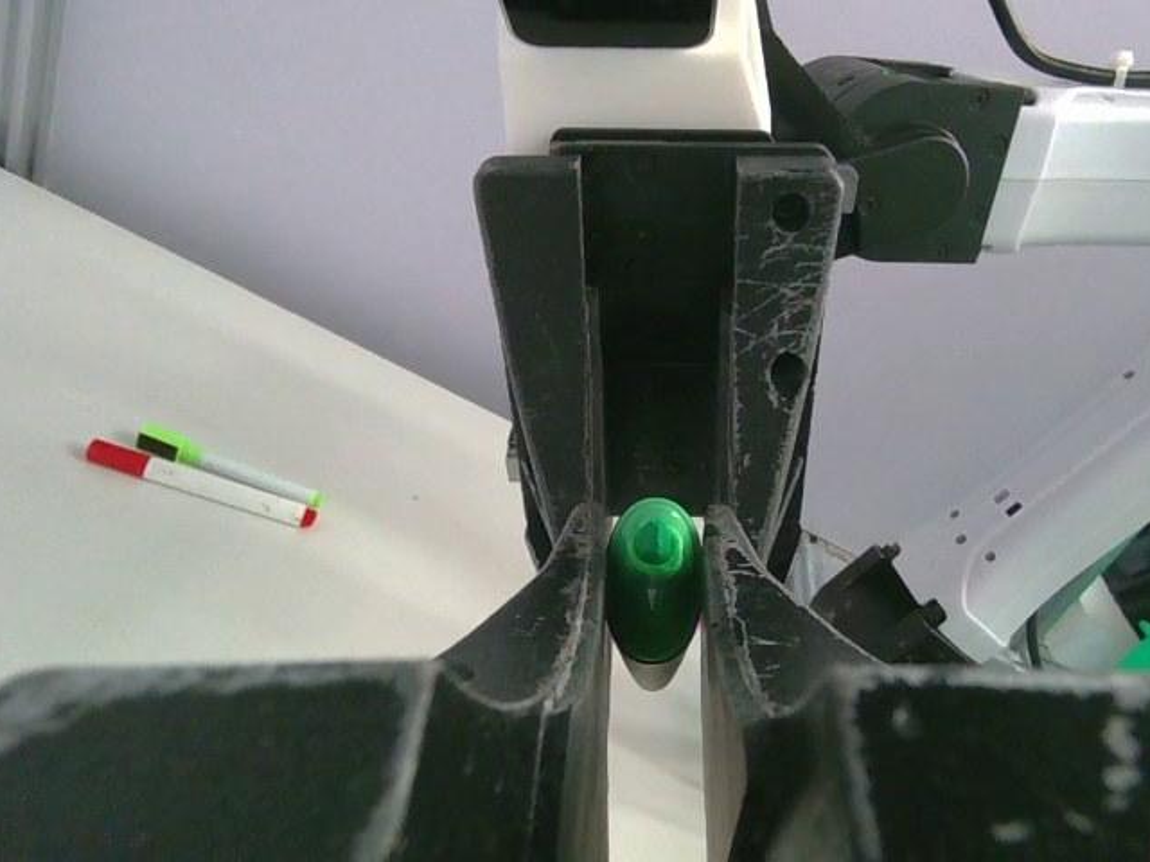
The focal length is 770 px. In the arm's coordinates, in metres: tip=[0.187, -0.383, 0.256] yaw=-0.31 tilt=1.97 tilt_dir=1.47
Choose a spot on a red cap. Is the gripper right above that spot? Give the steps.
Red cap: pixel (106, 453)
Spot straight below the gripper: below the picture
Error right in the picture ≈ -0.232 m
Error up in the picture ≈ 0.251 m
Picture right, in the arm's axes = (cos(yaw), sin(yaw)) = (cos(-0.31), sin(-0.31)) = (0.952, -0.305)
Picture up, in the arm's axes = (-sin(yaw), cos(yaw)) = (0.305, 0.952)
Move = error right × picture right + error up × picture up = -0.232 × (0.952, -0.305) + 0.251 × (0.305, 0.952) = (-0.144, 0.310) m
Target = tip + move = (0.187, -0.383) + (-0.144, 0.310) = (0.043, -0.073) m
Length of the move = √((-0.144)² + 0.310²) = 0.342 m
Lined up (within 0.02 m)? 0.342 ≥ 0.02, so no
